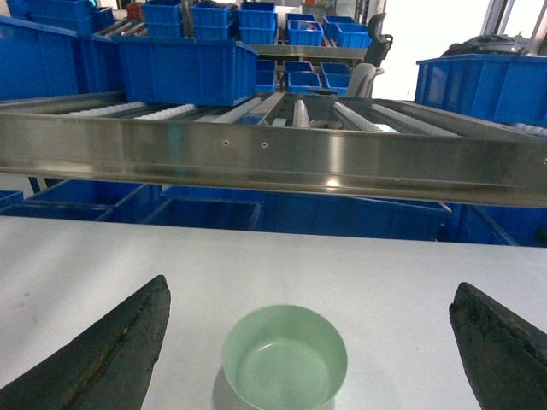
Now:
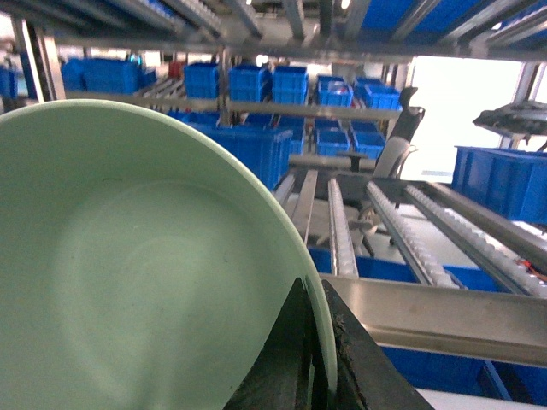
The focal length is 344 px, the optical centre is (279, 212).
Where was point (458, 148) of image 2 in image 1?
[420, 63]
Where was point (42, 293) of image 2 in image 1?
out of view
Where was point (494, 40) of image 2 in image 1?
out of view
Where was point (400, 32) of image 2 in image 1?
out of view
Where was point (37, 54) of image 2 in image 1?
out of view
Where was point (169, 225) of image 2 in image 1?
out of view
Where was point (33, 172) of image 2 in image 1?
out of view
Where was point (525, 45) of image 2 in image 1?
out of view
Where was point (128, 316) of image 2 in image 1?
out of view
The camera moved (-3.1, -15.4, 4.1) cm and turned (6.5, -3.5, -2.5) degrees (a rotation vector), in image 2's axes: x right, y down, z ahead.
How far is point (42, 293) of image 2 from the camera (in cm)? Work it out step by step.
In image 1: out of view, so can't triangulate
Depth by eye ≈ 12.4 cm
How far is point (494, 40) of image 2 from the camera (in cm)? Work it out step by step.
In image 1: out of view, so can't triangulate
Depth by eye ≈ 109.2 cm
